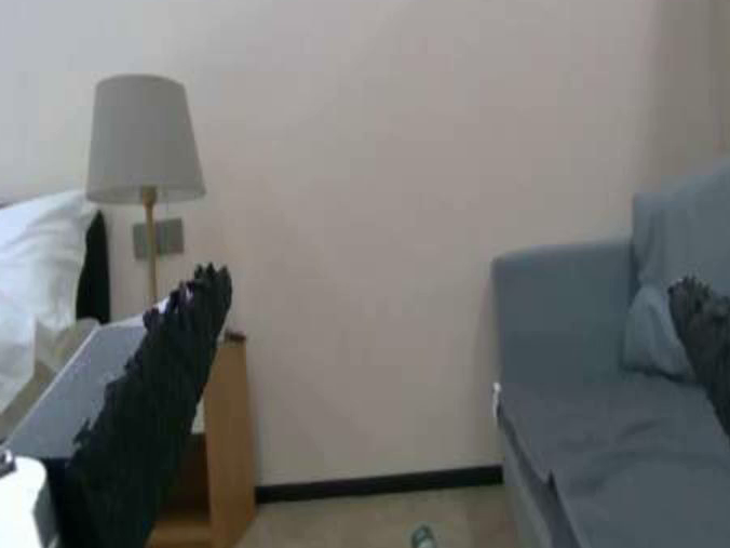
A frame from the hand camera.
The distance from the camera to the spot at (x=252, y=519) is 169cm.
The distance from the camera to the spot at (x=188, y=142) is 159cm.
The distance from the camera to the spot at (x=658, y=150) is 166cm.
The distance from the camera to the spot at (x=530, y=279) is 159cm.
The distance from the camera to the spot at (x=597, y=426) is 96cm.
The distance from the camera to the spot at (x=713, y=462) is 71cm.
